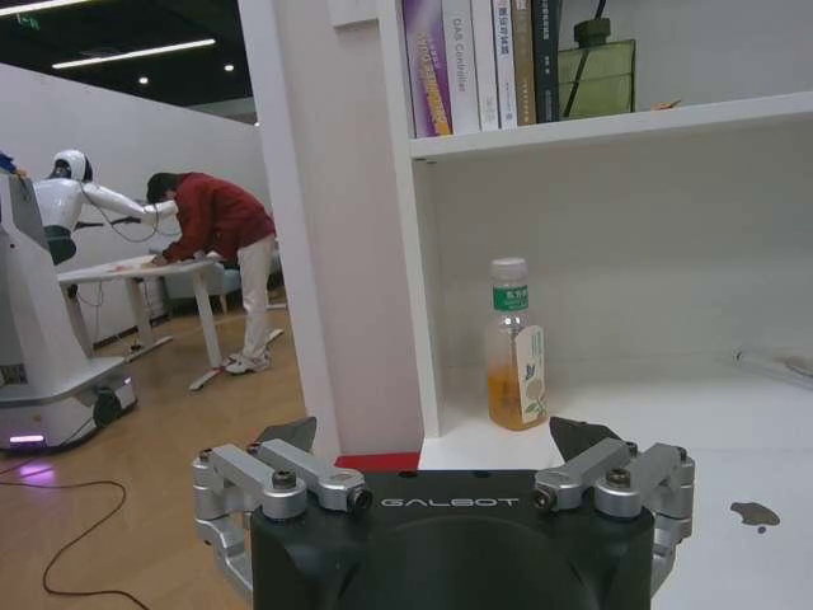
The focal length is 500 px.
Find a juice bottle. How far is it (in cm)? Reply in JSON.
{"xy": [515, 346], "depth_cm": 57.1}
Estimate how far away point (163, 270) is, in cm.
298.0
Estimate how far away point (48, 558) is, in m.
1.649
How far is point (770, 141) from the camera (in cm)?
68.2
